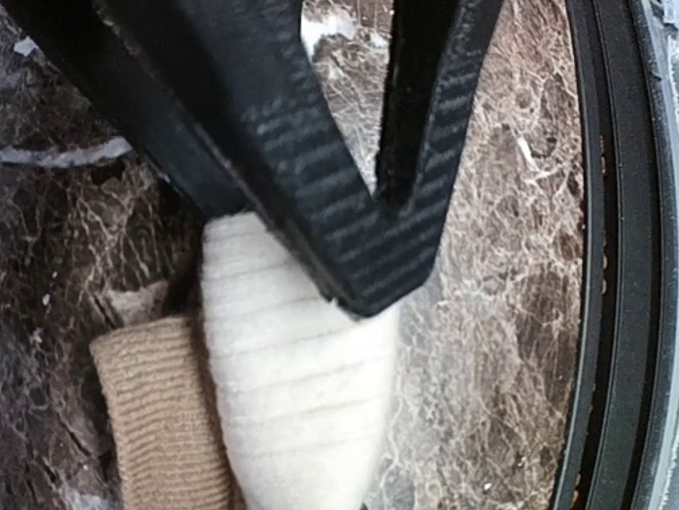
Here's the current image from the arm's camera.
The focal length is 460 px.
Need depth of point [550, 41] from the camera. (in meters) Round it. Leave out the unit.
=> 0.15
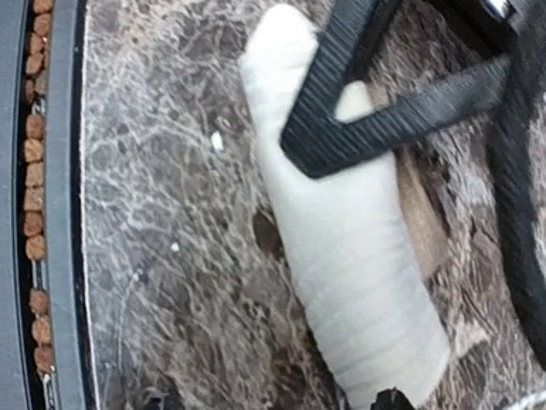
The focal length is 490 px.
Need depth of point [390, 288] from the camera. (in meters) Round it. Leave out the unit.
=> 0.12
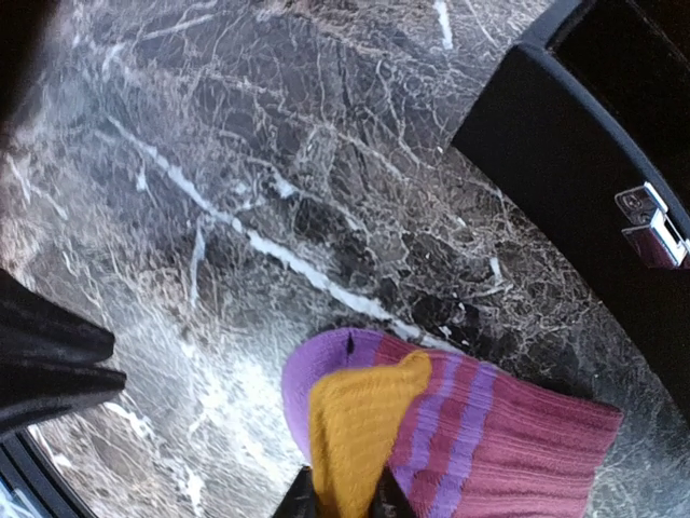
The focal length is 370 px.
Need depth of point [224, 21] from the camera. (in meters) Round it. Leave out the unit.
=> 0.11
